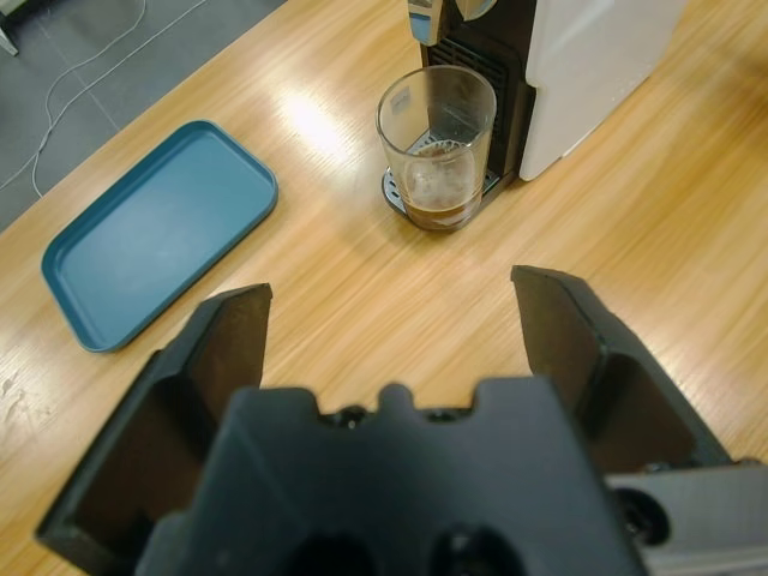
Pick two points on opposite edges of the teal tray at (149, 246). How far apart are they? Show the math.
True span ≈ 24.2 cm
Edges: (65, 314), (244, 150)
Apparent span = √((244 − 65)² + (314 − 150)²) = 243 px
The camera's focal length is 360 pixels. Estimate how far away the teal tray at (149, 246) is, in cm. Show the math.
Distance from the camera = focal length × true span ÷ apparent span = 360 × 24.2 ÷ 243 = 35.9 cm
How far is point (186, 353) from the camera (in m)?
0.079
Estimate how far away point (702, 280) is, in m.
0.257
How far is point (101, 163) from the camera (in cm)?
41.6
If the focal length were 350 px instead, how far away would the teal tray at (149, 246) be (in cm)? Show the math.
Distance from the camera = focal length × true span ÷ apparent span = 350 × 24.2 ÷ 243 = 34.9 cm
